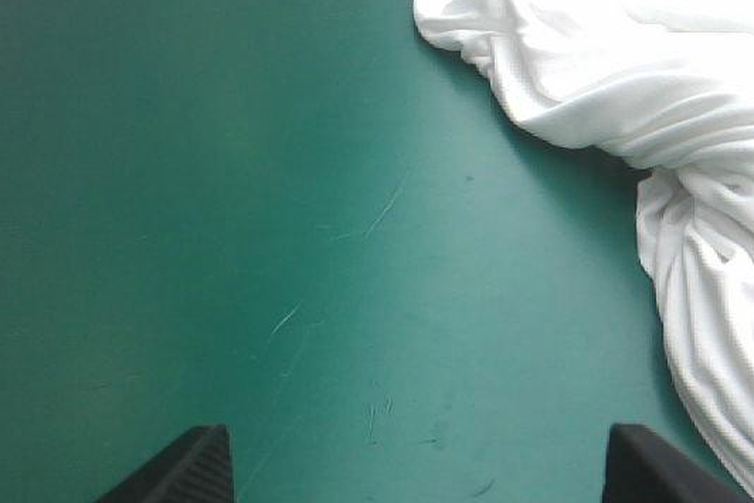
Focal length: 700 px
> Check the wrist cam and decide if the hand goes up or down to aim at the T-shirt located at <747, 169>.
up
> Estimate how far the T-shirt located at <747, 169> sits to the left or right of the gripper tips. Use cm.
right 12.7 cm
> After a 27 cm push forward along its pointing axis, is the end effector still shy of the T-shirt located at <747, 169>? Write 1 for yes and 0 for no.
0
